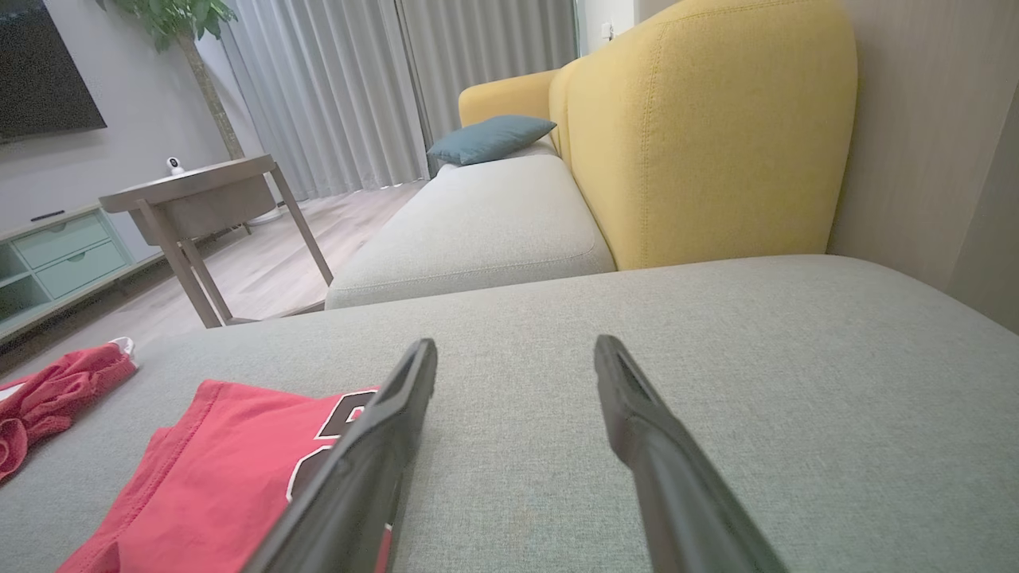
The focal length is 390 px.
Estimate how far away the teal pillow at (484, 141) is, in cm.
181.1
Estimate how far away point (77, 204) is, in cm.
208.6
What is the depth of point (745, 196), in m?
0.554
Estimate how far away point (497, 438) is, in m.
0.286
